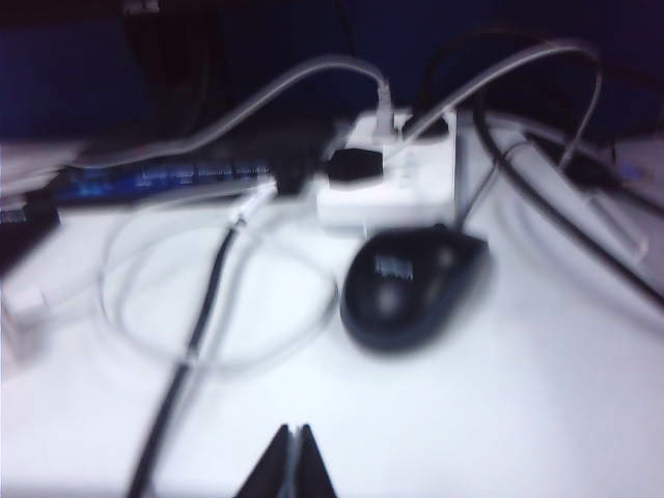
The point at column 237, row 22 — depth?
48.1 cm
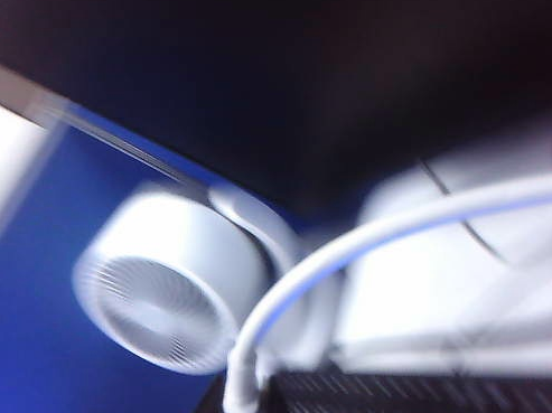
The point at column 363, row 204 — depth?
67.3 cm
